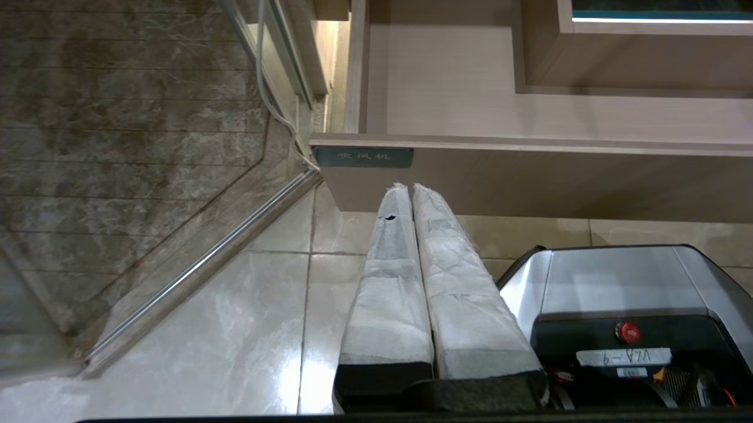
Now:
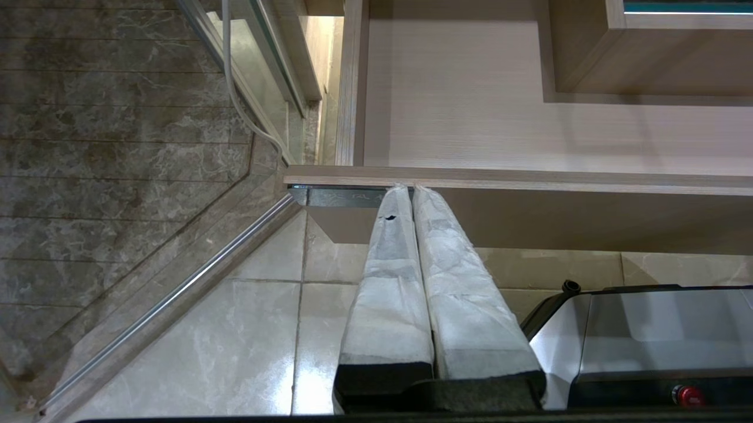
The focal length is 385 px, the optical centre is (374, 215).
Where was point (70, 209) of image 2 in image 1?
[105, 190]
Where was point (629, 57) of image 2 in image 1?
[581, 56]
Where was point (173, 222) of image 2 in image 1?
[197, 201]
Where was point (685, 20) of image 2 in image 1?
[619, 28]
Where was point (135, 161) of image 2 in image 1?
[162, 148]
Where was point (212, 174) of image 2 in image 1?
[230, 159]
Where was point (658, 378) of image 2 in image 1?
[604, 317]
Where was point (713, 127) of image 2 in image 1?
[654, 114]
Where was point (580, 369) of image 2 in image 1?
[542, 309]
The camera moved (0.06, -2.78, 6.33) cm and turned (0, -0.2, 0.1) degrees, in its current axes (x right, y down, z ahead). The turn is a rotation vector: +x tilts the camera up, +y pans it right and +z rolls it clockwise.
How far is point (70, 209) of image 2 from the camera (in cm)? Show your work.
Match in image 1: (105, 190)
Lens distortion: small
With the camera's turn undone = (105, 190) rotated by (0, 0.2, -0.1) degrees = (107, 191)
Disparity in x = 107 − 70 = 37 px
Pixels from centre = 107 − 374 = -267 px
Depth = (focal length × move right − pixels from centre × move ahead) / disparity = (385 × 0.06 − (-267) × 6.33) / 37 = (23.1 − (-1690.11)) / 37 = 1713.21 / 37 = 46.3 cm
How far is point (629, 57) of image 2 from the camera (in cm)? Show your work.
Match in image 1: (581, 56)
Lens distortion: small
With the camera's turn undone = (581, 56) rotated by (0, 0.2, -0.1) degrees = (582, 55)
Disparity in x = 582 − 629 = -47 px
Pixels from centre = 582 − 374 = 208 px
Depth = (focal length × move right − pixels from centre × move ahead) / disparity = (385 × 0.06 − 208 × 6.33) / (-47) = (23.1 − 1316.64) / (-47) = -1293.54 / (-47) = 27.5 cm
